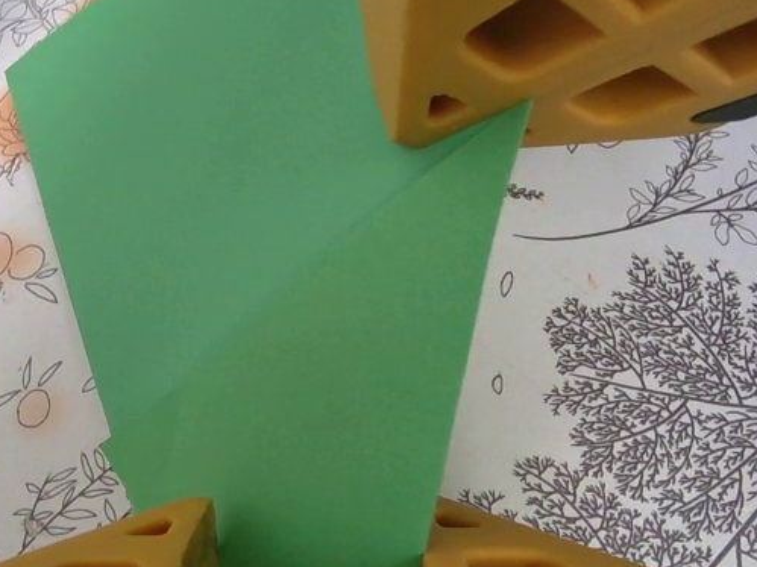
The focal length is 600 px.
the paper located at (275, 266) side-to-side offset relative to the gripper - Left 5 millimetres
wrist frame vert delta from the gripper axis to the paper located at (275, 266) - Up 31 millimetres
fingertips to the paper located at (275, 266) along approach axis - 32 millimetres
